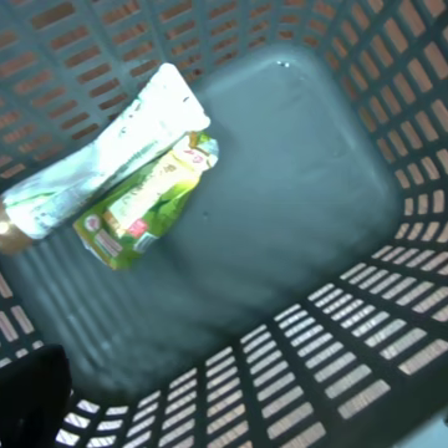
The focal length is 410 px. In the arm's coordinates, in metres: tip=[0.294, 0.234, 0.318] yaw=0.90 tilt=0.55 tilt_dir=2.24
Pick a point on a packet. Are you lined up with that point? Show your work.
Packet: pixel (128, 219)
Where the gripper would land: (226, 284)
Error right in the picture: about -0.083 m
Error up in the picture: about 0.055 m
Picture right, in the arm's axes = (cos(yaw), sin(yaw)) = (cos(0.90), sin(0.90)) = (0.622, 0.783)
Picture up, in the arm's axes = (-sin(yaw), cos(yaw)) = (-0.783, 0.622)
Move = error right * picture right + error up * picture up = -0.083 * (0.622, 0.783) + 0.055 * (-0.783, 0.622) = (-0.095, -0.031) m
New position = tip + move = (0.294, 0.234) + (-0.095, -0.031) = (0.199, 0.203) m
Distance to move = sqrt((-0.095)^2 + (-0.031)^2) = 0.100 m
Lined up (within 0.02 m)? 0.100 >= 0.02, so no
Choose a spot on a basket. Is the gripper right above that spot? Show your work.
Basket: pixel (424, 219)
Where the gripper would land: (226, 284)
Error right in the picture: about 0.171 m
Error up in the picture: about 0.061 m
Picture right, in the arm's axes = (cos(yaw), sin(yaw)) = (cos(0.90), sin(0.90)) = (0.622, 0.783)
Picture up, in the arm's axes = (-sin(yaw), cos(yaw)) = (-0.783, 0.622)
Move = error right * picture right + error up * picture up = 0.171 * (0.622, 0.783) + 0.061 * (-0.783, 0.622) = (0.059, 0.172) m
New position = tip + move = (0.294, 0.234) + (0.059, 0.172) = (0.353, 0.406) m
Distance to move = sqrt(0.059^2 + 0.172^2) = 0.182 m
Lined up (within 0.02 m)? 0.182 >= 0.02, so no
